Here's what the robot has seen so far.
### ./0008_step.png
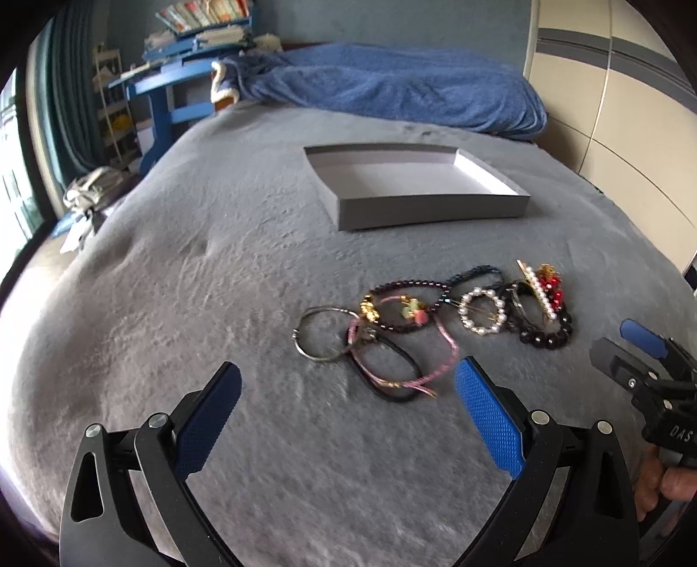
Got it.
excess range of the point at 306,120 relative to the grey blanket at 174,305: 466 millimetres
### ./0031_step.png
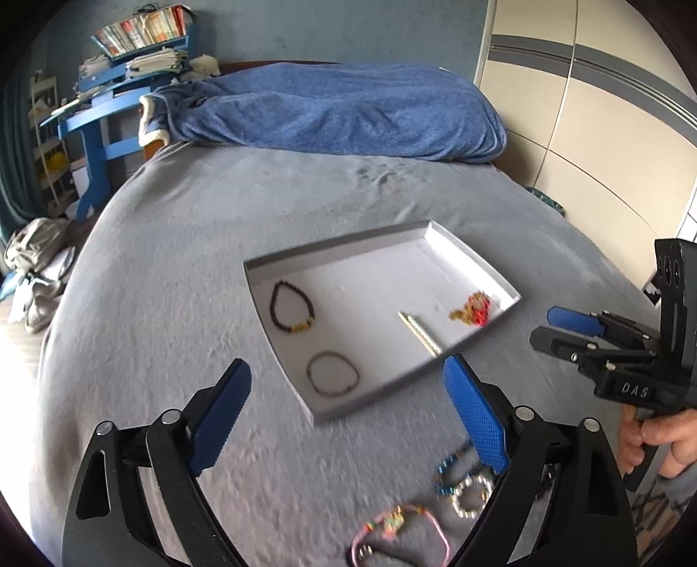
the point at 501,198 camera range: 679 millimetres
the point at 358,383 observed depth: 232 millimetres
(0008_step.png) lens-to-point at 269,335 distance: 175 millimetres
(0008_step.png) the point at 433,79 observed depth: 815 millimetres
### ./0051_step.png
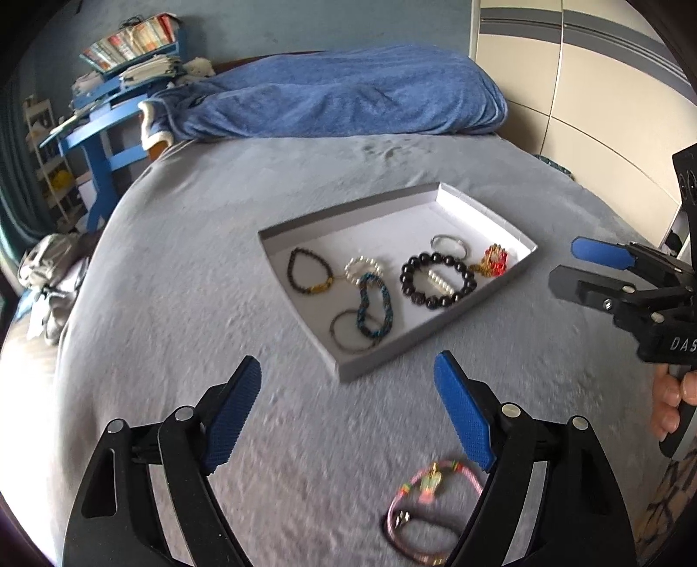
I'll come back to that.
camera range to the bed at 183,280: 276 millimetres
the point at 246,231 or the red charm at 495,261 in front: the red charm at 495,261
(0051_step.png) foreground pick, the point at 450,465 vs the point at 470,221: the point at 450,465
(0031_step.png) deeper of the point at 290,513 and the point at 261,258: the point at 261,258
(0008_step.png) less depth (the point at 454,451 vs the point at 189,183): the point at 454,451
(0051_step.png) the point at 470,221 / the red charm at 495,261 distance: 98 millimetres
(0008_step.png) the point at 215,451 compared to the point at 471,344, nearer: the point at 215,451
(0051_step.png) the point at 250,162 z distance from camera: 556 millimetres
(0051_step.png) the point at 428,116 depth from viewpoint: 780 millimetres
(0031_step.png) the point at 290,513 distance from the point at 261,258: 255 millimetres
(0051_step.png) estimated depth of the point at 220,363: 208 millimetres
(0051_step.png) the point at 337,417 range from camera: 182 millimetres
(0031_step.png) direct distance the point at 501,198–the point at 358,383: 724 millimetres
